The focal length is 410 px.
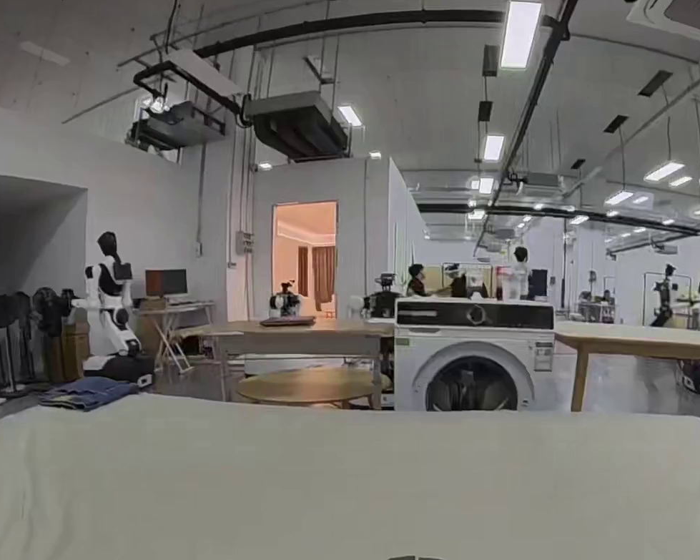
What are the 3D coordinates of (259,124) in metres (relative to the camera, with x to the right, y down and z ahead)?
(-1.305, -2.236, 5.586)

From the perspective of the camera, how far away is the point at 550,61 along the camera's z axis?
13.000ft

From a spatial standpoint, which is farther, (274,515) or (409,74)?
(409,74)

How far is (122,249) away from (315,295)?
11.625 feet

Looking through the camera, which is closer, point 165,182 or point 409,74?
point 165,182

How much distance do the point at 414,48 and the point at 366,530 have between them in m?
7.666

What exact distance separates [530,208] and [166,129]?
6.670m

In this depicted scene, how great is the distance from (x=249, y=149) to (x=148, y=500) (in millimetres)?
6999

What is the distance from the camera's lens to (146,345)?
15.281 feet

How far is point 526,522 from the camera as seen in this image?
43.0 centimetres

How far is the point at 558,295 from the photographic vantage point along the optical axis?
7426 millimetres

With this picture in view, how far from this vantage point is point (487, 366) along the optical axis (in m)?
1.407

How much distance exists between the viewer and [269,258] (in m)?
6.956

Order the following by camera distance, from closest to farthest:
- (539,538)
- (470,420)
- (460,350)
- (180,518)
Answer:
(539,538), (180,518), (470,420), (460,350)

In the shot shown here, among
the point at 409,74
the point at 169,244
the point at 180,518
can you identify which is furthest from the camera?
the point at 409,74

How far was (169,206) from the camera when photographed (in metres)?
6.139

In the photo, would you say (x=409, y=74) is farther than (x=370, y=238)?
Yes

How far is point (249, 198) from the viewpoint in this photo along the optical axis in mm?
6906

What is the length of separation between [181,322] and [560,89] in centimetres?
804.3

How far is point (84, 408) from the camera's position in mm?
977

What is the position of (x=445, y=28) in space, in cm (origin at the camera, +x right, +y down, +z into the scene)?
(133.6, -422.5, 591.8)

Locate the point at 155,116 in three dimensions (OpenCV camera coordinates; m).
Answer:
(-2.804, -2.453, 5.319)

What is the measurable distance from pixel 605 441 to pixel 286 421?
746 mm
